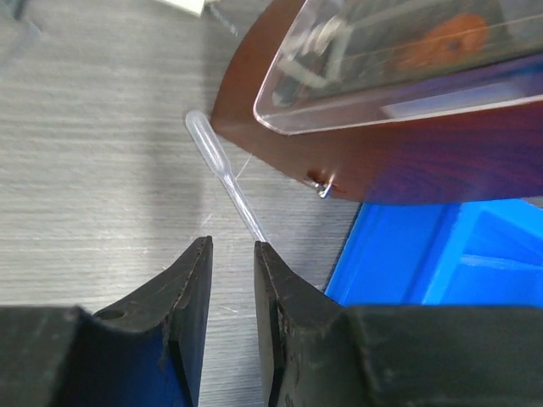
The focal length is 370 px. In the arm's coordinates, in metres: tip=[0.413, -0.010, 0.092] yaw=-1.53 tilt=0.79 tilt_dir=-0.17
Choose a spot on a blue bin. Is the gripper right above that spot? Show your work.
Blue bin: at (479, 253)
Where the gripper would land: (207, 217)
Offset right in the image: about 0.201 m
Offset up in the image: about -0.032 m
Image right, in the arm's axes = (cos(yaw), sin(yaw)) = (cos(-1.53), sin(-1.53)) = (0.041, -0.999)
Image up, in the arm's axes = (-sin(yaw), cos(yaw)) = (0.999, 0.041)
Move = offset right * image right + offset up * image up = 0.201 * (0.041, -0.999) + (-0.032) * (0.999, 0.041) = (-0.024, -0.202) m
Target = tip + move = (0.413, -0.010) + (-0.024, -0.202) = (0.389, -0.212) m
Length of the move = sqrt((-0.024)^2 + (-0.202)^2) = 0.203 m
Lined up (within 0.02 m)? 0.203 >= 0.02, so no
